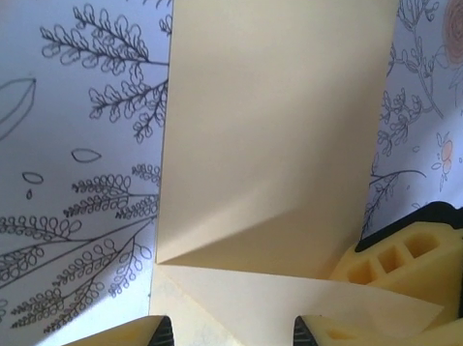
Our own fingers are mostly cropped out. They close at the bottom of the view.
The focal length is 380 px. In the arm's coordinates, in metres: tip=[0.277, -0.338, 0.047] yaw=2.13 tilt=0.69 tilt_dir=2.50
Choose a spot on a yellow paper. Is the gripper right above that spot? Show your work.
Yellow paper: pixel (277, 75)
Where the gripper would land: (172, 289)
Error right in the picture ≈ 0.042 m
Error up in the picture ≈ 0.065 m
Picture right, in the arm's axes = (cos(yaw), sin(yaw)) = (cos(2.13), sin(2.13)) = (-0.531, 0.848)
Picture up, in the arm's axes = (-sin(yaw), cos(yaw)) = (-0.848, -0.531)
Move = error right * picture right + error up * picture up = 0.042 * (-0.531, 0.848) + 0.065 * (-0.848, -0.531) = (-0.077, 0.001) m
Target = tip + move = (0.277, -0.338) + (-0.077, 0.001) = (0.200, -0.337) m
Distance to move = sqrt((-0.077)^2 + 0.001^2) = 0.077 m
Lined up (within 0.02 m)? 0.077 >= 0.02, so no
